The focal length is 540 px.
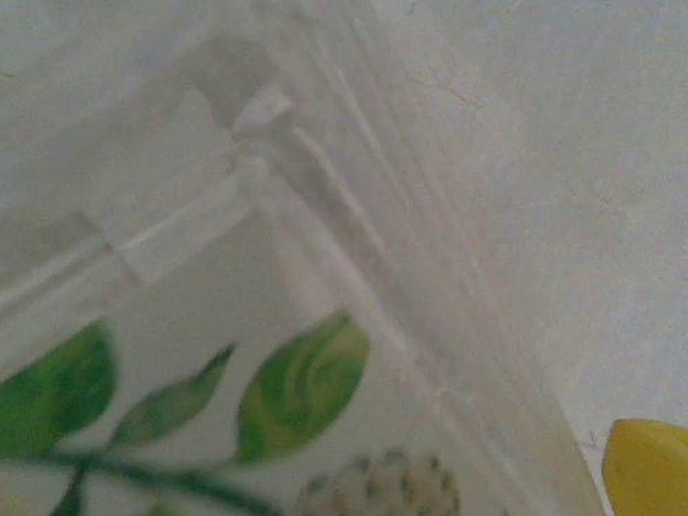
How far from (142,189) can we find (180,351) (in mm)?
32

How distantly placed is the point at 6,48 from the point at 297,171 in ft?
0.150

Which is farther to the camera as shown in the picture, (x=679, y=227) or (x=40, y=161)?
(x=679, y=227)

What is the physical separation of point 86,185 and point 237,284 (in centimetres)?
3.0

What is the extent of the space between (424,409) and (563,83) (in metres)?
0.075

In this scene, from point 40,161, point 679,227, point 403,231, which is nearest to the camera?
point 40,161

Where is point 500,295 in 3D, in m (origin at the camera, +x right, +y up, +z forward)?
(0.034, -0.008, 0.118)

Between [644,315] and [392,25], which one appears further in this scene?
[644,315]

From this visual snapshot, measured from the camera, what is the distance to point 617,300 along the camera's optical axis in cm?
13.0

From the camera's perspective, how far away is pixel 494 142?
10.1cm

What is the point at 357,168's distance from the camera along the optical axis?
96 millimetres

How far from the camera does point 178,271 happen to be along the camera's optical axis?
9.4 centimetres

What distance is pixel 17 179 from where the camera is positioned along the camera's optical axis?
0.264 ft

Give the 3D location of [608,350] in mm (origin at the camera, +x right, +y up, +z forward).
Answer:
(67, -23, 137)

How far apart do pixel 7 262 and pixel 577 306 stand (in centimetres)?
11.6

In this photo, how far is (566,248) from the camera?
4.65 inches

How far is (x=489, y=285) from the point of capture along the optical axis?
0.381 ft

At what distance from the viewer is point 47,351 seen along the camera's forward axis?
3.67 inches

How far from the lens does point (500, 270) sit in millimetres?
115

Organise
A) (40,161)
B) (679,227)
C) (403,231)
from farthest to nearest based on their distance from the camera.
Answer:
(679,227) > (403,231) > (40,161)

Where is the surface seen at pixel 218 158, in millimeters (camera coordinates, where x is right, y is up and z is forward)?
(-21, 16, 88)

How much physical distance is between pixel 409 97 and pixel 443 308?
0.151 feet

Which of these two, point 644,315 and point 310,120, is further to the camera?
point 644,315
